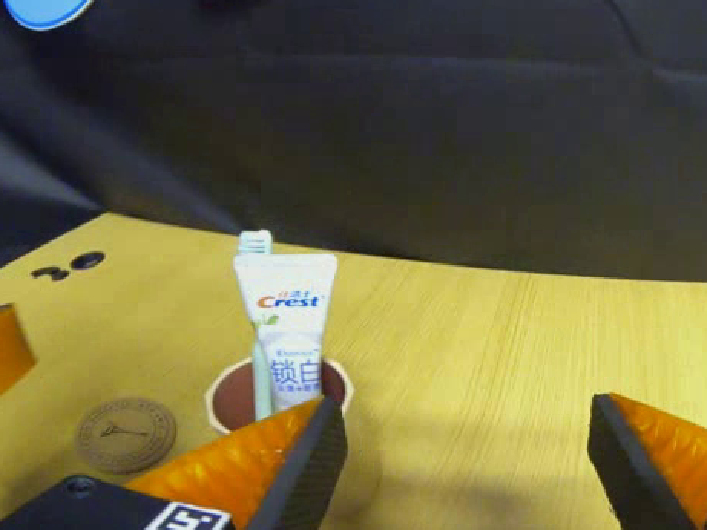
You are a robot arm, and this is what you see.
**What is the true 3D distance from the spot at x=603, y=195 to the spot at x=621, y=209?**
25 millimetres.

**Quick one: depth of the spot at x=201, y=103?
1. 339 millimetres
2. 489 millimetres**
2. 489 millimetres

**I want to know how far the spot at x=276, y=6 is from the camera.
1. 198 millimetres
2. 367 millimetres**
2. 367 millimetres

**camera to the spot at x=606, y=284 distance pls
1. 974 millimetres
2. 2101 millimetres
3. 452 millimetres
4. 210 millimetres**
3. 452 millimetres

